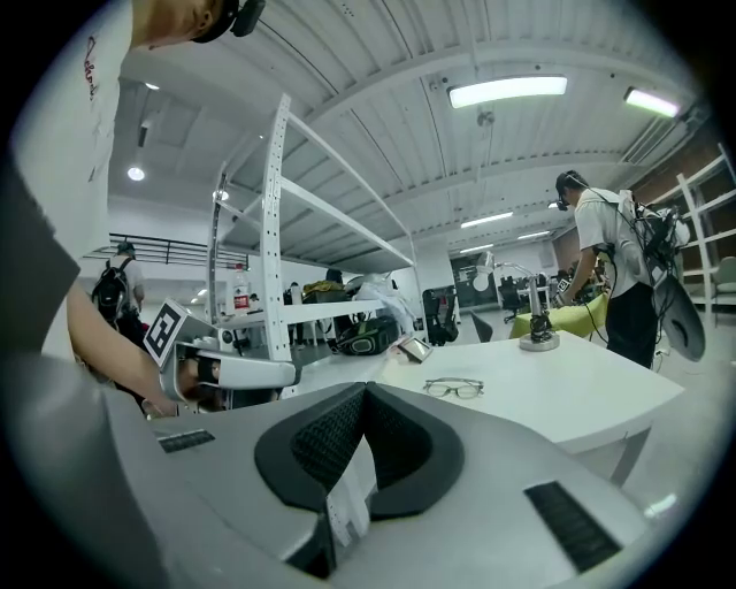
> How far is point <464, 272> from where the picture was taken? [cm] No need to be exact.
470
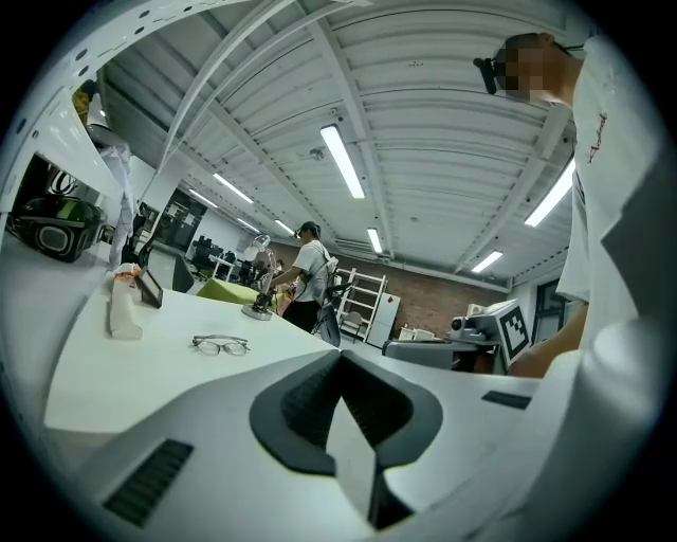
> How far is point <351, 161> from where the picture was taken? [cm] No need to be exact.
174
